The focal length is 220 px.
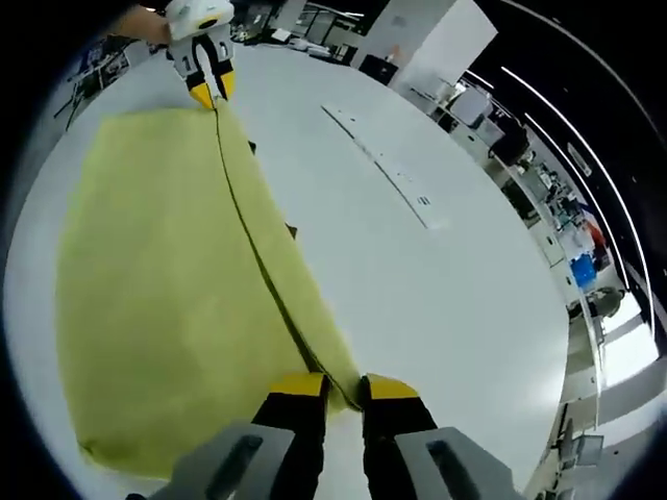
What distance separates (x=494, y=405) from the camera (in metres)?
0.159

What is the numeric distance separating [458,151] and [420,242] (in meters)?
0.569

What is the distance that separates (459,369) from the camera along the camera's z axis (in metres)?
0.163

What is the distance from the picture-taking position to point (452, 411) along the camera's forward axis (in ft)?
0.460

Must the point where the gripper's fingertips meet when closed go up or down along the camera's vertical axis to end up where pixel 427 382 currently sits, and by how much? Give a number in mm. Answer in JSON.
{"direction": "down", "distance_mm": 32}

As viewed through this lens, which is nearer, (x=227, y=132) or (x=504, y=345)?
(x=227, y=132)

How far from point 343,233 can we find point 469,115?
2.330 meters

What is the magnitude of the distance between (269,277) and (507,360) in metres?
0.276

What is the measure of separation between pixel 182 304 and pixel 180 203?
0.255ft

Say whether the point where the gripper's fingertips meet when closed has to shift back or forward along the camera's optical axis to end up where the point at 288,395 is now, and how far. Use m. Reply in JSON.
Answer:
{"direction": "back", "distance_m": 0.048}

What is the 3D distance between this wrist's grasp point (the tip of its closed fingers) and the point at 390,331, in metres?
0.038

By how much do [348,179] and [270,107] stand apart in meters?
0.192

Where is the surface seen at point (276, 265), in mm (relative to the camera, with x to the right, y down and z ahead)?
(-42, -3, 137)

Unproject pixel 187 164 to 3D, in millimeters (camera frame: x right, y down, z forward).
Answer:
(-140, -96, 145)

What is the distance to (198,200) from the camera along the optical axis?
0.133 metres

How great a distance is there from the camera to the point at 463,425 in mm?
136

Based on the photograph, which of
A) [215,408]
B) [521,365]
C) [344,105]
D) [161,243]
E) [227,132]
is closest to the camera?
[215,408]

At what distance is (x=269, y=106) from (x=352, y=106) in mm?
207

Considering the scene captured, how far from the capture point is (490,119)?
54.38 inches

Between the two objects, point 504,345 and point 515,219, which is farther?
point 515,219

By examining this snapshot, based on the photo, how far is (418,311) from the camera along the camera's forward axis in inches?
6.88

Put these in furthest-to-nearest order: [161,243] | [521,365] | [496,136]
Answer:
1. [496,136]
2. [521,365]
3. [161,243]

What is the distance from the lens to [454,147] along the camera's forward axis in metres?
0.574

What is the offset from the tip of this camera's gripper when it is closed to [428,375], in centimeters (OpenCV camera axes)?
(5.6, 2.7, 2.1)

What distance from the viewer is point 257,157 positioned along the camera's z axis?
18.7 cm

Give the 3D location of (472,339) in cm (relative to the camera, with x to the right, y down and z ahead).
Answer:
(13.2, 7.0, 18.8)

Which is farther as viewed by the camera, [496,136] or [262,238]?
[496,136]
